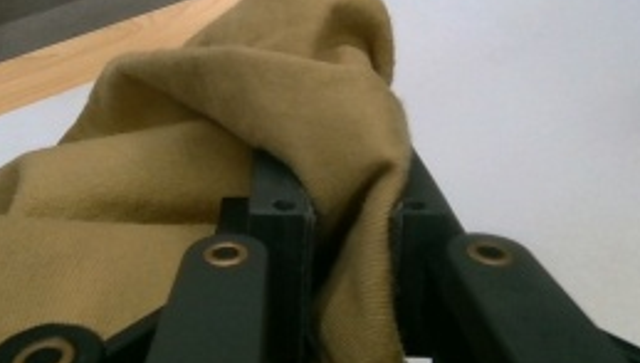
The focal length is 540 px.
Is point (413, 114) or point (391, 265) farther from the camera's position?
point (413, 114)

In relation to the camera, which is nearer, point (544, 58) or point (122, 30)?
point (544, 58)

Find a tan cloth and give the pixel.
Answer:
[243,149]

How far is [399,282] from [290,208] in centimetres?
2.0

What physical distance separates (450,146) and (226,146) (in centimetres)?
28.8

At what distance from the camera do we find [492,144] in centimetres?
38.9

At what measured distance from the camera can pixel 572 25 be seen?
481 millimetres

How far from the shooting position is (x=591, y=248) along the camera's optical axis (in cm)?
34.0

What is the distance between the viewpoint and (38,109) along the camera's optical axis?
15.47 inches

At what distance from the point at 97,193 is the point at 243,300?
69 millimetres

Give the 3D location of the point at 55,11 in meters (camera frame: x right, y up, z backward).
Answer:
(-0.779, 0.501, -1.480)

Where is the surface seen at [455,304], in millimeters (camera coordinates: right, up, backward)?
(17, -16, -71)

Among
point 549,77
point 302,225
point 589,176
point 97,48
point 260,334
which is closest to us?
point 260,334

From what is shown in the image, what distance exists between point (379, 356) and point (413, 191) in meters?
0.026

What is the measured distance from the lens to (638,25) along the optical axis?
48.3cm

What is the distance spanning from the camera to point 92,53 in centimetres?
46.4

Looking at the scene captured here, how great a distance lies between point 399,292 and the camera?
86 millimetres

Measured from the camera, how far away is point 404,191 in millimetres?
90
